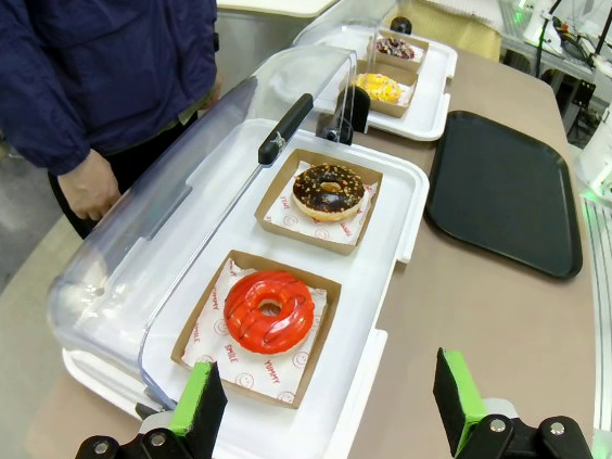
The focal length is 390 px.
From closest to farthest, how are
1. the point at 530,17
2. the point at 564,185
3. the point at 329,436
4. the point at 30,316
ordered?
the point at 329,436
the point at 564,185
the point at 30,316
the point at 530,17

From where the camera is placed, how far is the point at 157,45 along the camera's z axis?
0.540 meters

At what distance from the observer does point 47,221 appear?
5.090 feet

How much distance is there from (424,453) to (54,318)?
347 mm

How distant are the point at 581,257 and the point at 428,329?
299 millimetres

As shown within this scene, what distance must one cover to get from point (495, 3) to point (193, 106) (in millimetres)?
1894

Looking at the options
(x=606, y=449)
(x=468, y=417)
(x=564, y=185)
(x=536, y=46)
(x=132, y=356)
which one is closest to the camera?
(x=468, y=417)

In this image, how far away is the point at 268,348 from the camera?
361mm

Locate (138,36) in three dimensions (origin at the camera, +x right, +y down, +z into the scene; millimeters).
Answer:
(-245, -288, 498)

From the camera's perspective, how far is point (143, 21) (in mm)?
494

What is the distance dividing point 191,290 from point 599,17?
8.616 ft

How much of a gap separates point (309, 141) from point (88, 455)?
0.538 meters

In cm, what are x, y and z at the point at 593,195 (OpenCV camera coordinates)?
(71.4, -9.2, 79.6)

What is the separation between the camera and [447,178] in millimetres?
588

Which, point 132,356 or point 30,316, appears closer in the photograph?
point 132,356

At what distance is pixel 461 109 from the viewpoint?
73.8 cm

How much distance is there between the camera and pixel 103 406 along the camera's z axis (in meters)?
0.338

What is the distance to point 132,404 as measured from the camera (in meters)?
0.321

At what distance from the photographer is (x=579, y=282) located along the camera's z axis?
1.563ft

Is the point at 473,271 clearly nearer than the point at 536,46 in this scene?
Yes

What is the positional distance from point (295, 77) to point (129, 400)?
1.204 feet

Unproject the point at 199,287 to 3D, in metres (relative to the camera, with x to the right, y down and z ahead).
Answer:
(-0.121, 0.065, 0.431)

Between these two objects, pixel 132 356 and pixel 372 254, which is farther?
pixel 372 254
